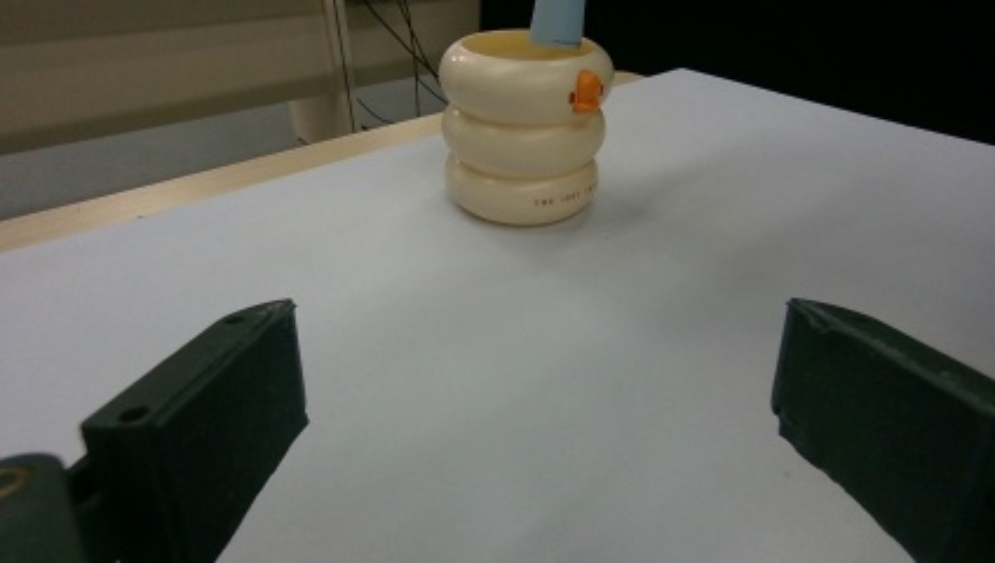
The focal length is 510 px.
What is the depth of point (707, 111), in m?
0.51
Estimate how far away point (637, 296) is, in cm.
27.2
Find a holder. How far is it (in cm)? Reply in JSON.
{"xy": [524, 120], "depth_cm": 27.9}
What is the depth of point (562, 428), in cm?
20.5
